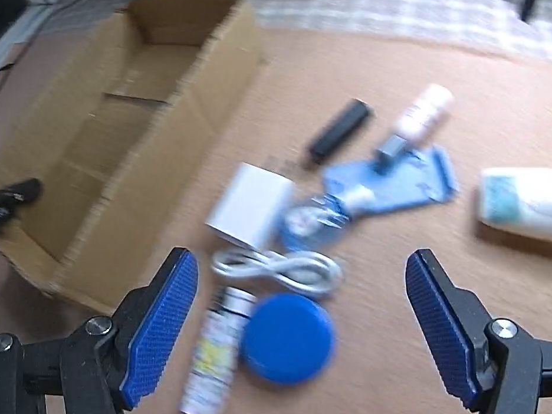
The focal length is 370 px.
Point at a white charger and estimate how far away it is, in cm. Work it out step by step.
Position in the image: (248, 203)
Edge pixels: (229, 242), (272, 172)
Apparent size = sqrt((272 - 229)^2 + (242 - 172)^2) = 82 px
True size: about 5.0 cm
Depth = focal length * true size / apparent size = 370 * 5.0 / 82 = 22.6 cm
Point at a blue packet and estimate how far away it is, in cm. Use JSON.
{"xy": [393, 182], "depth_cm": 22.3}
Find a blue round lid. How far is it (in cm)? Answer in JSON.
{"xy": [288, 338], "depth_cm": 17.5}
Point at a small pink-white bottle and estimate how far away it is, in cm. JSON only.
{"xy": [416, 120], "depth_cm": 22.7}
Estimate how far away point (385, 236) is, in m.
0.209
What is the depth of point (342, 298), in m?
0.194
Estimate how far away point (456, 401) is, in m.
0.148
